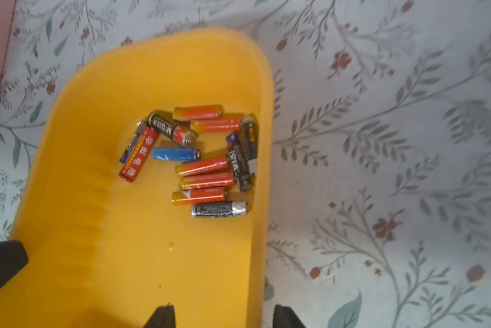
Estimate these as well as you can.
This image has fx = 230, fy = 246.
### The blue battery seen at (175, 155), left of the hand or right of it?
Left.

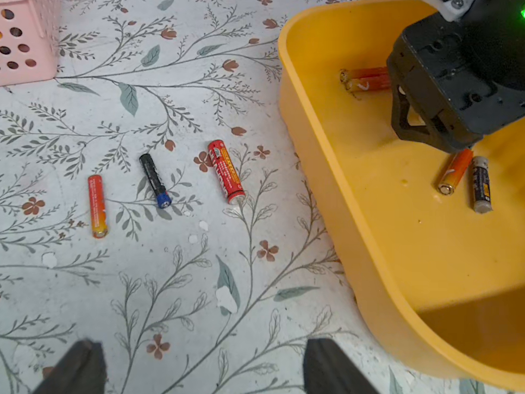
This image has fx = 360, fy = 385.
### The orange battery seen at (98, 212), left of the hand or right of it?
Left.

